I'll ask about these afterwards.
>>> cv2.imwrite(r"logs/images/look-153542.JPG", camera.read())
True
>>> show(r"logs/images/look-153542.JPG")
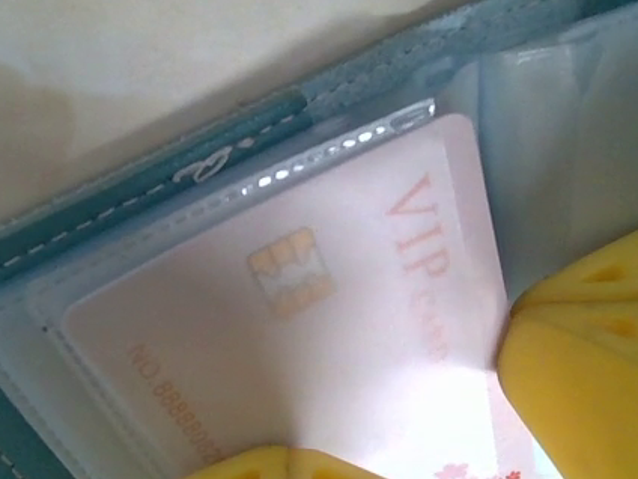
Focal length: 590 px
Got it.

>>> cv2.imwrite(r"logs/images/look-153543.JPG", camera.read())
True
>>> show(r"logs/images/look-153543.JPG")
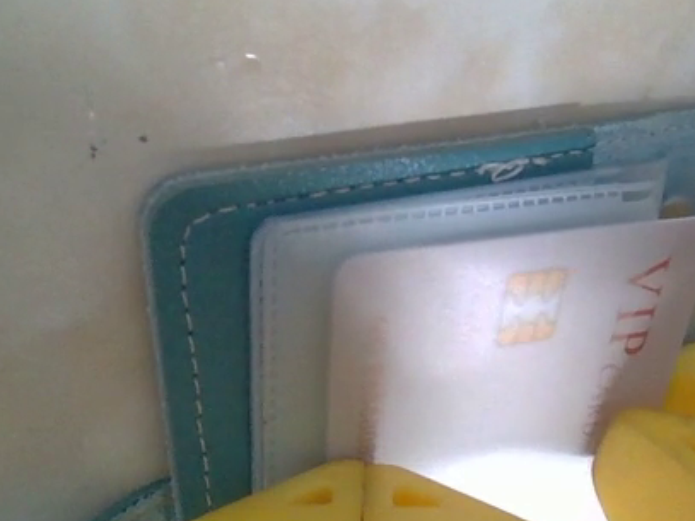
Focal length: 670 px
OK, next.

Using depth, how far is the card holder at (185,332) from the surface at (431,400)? Around 35 mm
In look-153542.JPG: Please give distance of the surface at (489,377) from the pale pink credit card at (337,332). Around 32 mm
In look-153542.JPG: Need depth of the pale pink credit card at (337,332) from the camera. Around 83 mm
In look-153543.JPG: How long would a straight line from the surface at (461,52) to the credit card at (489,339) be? Around 37 mm
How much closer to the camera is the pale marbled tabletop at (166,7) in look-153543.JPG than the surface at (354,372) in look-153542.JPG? 28 mm
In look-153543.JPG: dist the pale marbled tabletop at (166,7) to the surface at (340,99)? Around 20 mm
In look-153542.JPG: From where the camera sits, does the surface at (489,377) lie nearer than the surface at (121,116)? No
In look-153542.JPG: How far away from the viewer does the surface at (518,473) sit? Around 116 mm
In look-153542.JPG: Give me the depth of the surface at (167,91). Around 68 mm
